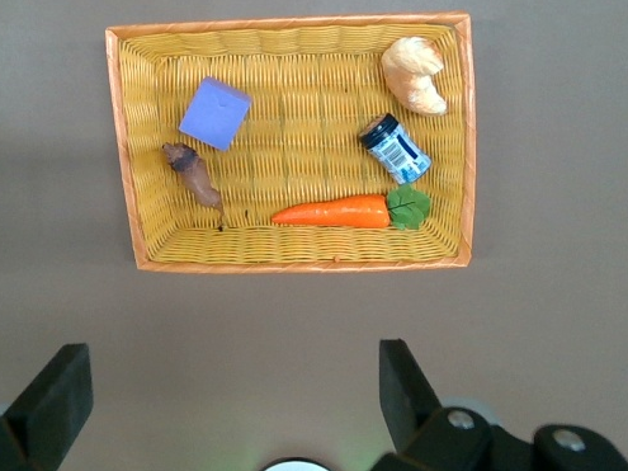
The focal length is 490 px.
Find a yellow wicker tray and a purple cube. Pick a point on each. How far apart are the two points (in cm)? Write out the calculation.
Yellow wicker tray: at (310, 71), depth ≈ 58.9 cm
Purple cube: at (217, 109), depth ≈ 54.3 cm
Difference across the image ≈ 11.8 cm
Depth difference = 58.9 - 54.3 = 4.6 cm
Straight-line distance = √(difference across the image² + depth difference²) = √(11.8² + 4.6²) = 12.7 cm
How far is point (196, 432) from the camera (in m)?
0.694
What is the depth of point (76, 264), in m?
0.655
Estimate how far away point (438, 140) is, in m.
0.574
